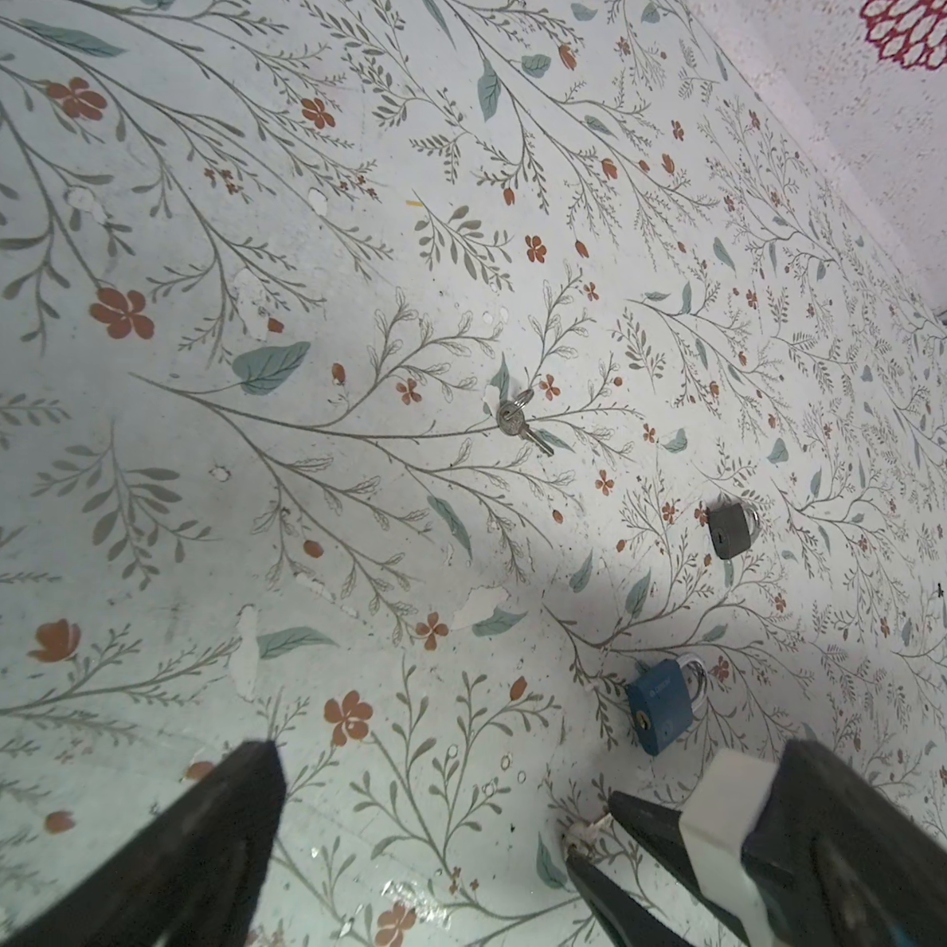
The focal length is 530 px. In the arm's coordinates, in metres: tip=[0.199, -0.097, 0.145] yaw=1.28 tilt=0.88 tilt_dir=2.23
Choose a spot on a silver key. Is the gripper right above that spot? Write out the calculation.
Silver key: pixel (509, 414)
Going straight down, the gripper lands at: (312, 675)
Error right in the picture ≈ 0.091 m
Error up in the picture ≈ 0.116 m
Picture right, in the arm's axes = (cos(yaw), sin(yaw)) = (cos(1.28), sin(1.28)) = (0.287, 0.958)
Picture up, in the arm's axes = (-sin(yaw), cos(yaw)) = (-0.958, 0.287)
Move = error right × picture right + error up × picture up = 0.091 × (0.287, 0.958) + 0.116 × (-0.958, 0.287) = (-0.085, 0.120) m
New position = tip + move = (0.199, -0.097) + (-0.085, 0.120) = (0.114, 0.023) m
Distance to move = √((-0.085)² + 0.120²) = 0.147 m
Lined up (within 0.02 m)? 0.147 ≥ 0.02, so no
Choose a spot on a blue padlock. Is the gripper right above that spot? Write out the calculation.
Blue padlock: pixel (663, 706)
Going straight down, the gripper lands at: (312, 675)
Error right in the picture ≈ 0.185 m
Error up in the picture ≈ -0.030 m
Picture right, in the arm's axes = (cos(yaw), sin(yaw)) = (cos(1.28), sin(1.28)) = (0.287, 0.958)
Picture up, in the arm's axes = (-sin(yaw), cos(yaw)) = (-0.958, 0.287)
Move = error right × picture right + error up × picture up = 0.185 × (0.287, 0.958) + (-0.030) × (-0.958, 0.287) = (0.082, 0.169) m
New position = tip + move = (0.199, -0.097) + (0.082, 0.169) = (0.281, 0.072) m
Distance to move = √(0.082² + 0.169²) = 0.188 m
Lined up (within 0.02 m)? 0.188 ≥ 0.02, so no
